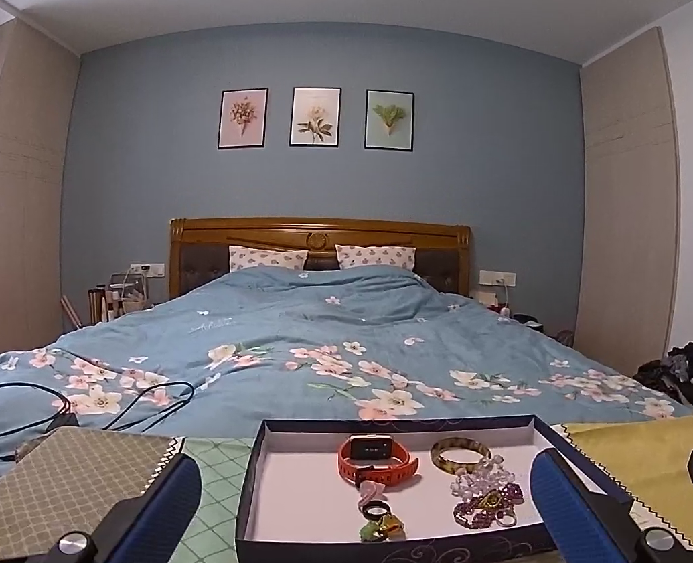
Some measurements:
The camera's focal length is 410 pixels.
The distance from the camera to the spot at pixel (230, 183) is 244.3 centimeters.
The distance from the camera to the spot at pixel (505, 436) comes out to 40.6 centimeters.
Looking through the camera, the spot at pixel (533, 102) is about 244.8 centimeters away.
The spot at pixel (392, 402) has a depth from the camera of 69.1 centimeters.
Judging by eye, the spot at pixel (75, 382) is 78.5 centimeters from the camera.
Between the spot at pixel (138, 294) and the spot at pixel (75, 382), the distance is 177.8 centimeters.
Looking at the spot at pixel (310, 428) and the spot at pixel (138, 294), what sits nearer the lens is the spot at pixel (310, 428).
